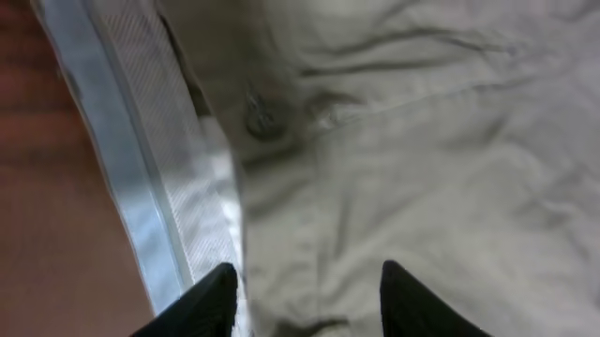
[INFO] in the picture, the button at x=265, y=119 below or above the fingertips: Above
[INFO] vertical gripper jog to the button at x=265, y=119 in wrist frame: Up: 0.031 metres
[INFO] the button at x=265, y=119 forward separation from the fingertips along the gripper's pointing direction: 0.066 metres
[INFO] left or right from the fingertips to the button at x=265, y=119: Left
